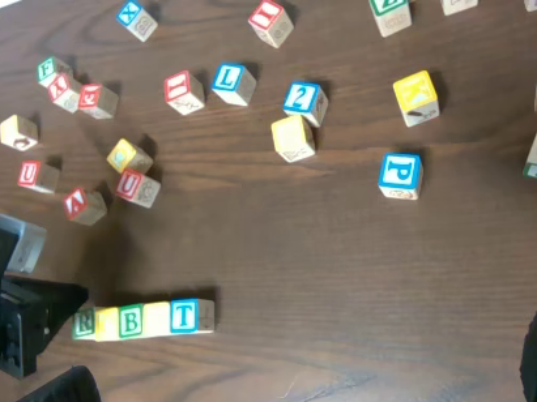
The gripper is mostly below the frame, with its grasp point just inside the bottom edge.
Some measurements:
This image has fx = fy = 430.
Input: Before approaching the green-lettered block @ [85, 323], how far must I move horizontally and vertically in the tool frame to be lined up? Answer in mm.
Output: left by 218, down by 187
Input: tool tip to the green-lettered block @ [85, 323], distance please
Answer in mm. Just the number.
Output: 398
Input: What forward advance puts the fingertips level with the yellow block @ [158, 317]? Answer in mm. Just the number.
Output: 252
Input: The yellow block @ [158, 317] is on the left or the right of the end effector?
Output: left
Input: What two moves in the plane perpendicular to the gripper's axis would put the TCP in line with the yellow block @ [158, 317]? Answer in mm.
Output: left by 133, down by 163
